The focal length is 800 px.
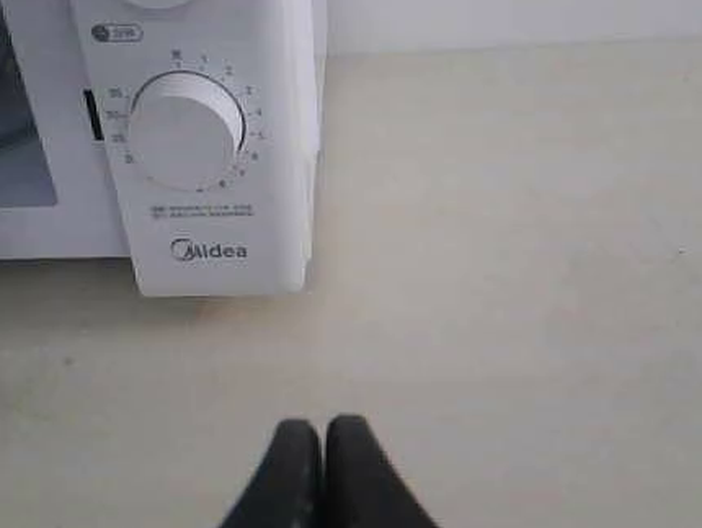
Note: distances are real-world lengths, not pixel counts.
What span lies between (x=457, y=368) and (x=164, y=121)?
168 millimetres

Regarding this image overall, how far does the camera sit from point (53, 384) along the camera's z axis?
36.3 cm

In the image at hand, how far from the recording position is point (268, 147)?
13.17 inches

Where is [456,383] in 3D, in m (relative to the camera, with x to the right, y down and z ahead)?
(0.046, 0.053, 0.358)

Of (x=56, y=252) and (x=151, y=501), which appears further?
(x=56, y=252)

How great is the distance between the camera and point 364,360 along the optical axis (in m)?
0.372

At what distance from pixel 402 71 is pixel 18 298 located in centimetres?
35.1

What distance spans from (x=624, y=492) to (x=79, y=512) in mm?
207

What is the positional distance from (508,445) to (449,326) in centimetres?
7.5

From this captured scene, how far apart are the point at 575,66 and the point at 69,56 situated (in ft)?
1.366

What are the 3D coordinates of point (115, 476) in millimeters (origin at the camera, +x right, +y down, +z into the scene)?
(-94, 85, 321)

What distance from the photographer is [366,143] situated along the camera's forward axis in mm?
540

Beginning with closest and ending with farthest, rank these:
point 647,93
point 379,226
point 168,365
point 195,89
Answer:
point 195,89, point 168,365, point 379,226, point 647,93

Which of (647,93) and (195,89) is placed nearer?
(195,89)

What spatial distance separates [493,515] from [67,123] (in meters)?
0.246

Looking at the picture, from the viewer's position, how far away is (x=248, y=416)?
0.345 metres

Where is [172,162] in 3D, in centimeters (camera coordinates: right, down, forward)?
(-7.3, -4.1, 32.4)

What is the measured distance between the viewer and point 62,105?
0.354 metres

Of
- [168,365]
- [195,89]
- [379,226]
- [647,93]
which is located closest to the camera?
[195,89]

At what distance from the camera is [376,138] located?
0.546m

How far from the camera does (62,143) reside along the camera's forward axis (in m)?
0.365

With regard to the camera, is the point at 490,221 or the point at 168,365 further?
the point at 490,221

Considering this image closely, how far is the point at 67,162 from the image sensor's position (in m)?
0.371
